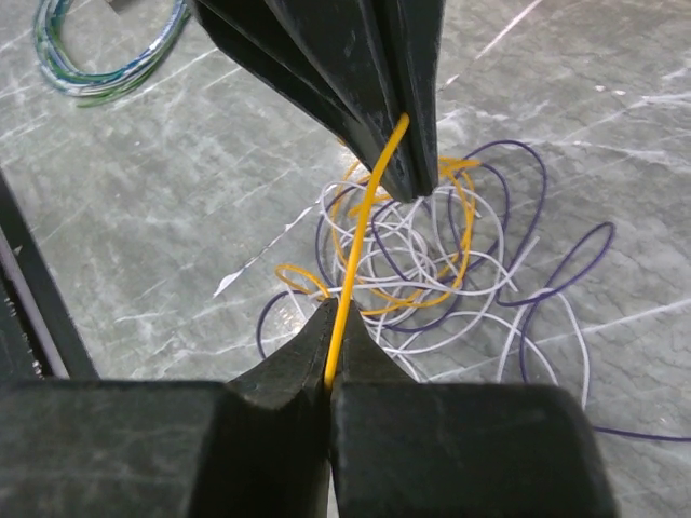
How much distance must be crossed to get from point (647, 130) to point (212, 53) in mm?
306

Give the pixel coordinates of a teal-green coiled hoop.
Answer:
[103, 59]

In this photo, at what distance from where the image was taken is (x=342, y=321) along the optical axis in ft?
0.378

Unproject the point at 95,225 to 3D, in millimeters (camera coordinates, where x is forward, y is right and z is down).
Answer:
(327, -201, -25)

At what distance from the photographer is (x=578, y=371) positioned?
21.1 centimetres

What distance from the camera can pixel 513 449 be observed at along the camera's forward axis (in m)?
0.030

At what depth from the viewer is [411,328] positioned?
238mm

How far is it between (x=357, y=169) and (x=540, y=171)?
0.109 metres

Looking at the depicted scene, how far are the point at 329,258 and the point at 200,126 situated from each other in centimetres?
15.2

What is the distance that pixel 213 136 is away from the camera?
313 mm

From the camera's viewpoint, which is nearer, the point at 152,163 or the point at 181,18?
the point at 152,163

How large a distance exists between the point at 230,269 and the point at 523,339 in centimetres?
18.5

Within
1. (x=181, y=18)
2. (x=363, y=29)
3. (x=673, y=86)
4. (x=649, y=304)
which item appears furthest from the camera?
(x=181, y=18)

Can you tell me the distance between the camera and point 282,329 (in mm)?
262

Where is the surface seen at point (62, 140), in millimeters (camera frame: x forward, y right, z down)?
(361, -251, -100)

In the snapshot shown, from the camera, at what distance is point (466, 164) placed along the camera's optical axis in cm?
25.1

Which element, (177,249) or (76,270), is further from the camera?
(76,270)

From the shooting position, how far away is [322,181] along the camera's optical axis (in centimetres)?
27.8
